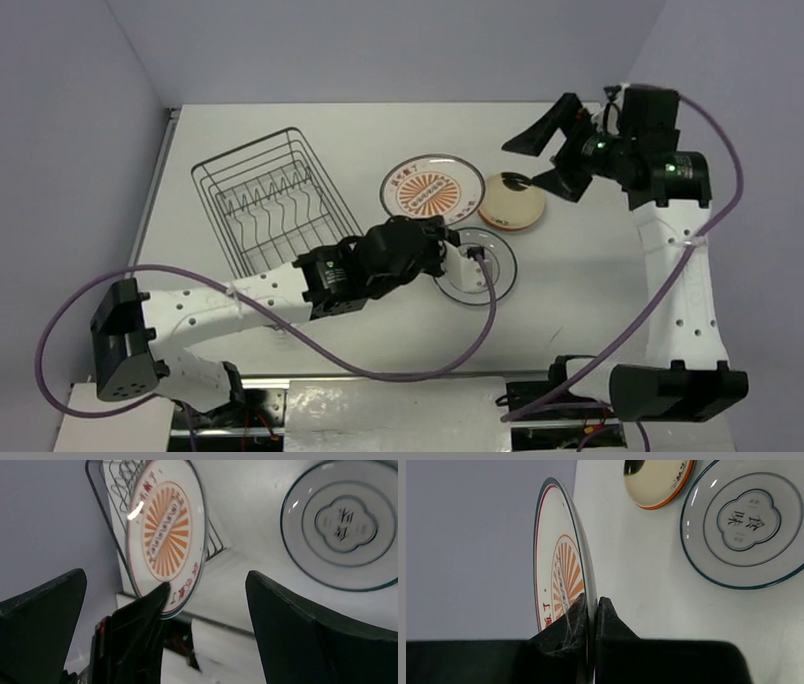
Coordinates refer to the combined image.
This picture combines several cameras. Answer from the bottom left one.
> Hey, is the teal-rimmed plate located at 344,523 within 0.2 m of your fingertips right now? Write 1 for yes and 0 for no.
0
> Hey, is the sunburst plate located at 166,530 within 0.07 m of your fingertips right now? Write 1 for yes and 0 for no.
0
